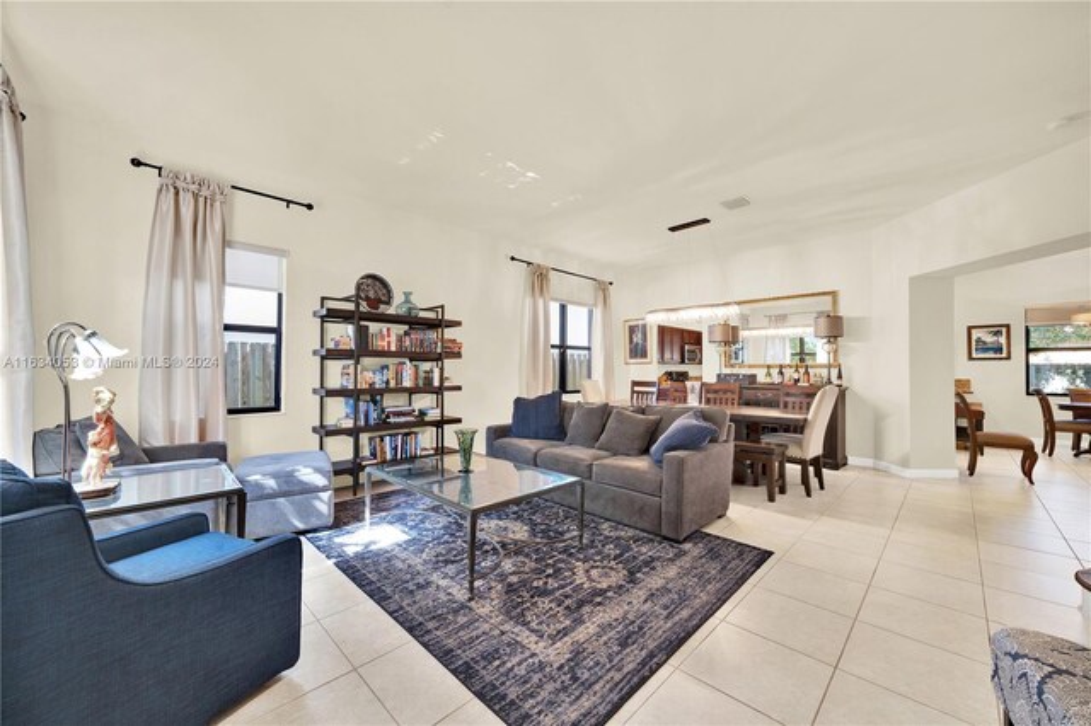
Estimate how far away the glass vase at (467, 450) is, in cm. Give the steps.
Edges: (467, 427), (460, 472)
True size ≈ 32.4 cm
Apparent size = sqrt((467 - 460)^2 + (472 - 427)^2) = 46 px
Focal length ≈ 420 px
Distance from the camera = focal length * true size / apparent size = 420 * 32.4 / 46 = 295.8 cm
